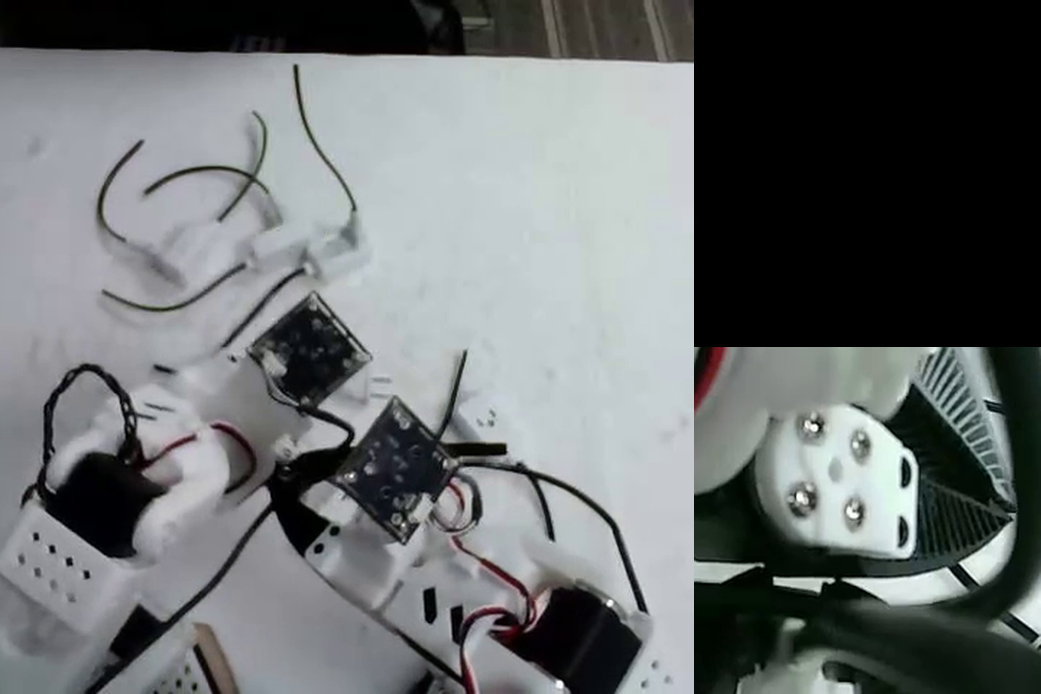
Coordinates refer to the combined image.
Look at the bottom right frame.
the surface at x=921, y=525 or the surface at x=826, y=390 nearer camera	the surface at x=826, y=390
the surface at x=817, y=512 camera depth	0.10 m
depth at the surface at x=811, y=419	0.10 m
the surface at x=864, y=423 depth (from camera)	0.10 m
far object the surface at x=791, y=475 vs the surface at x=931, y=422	the surface at x=931, y=422
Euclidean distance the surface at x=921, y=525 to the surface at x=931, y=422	0.02 m
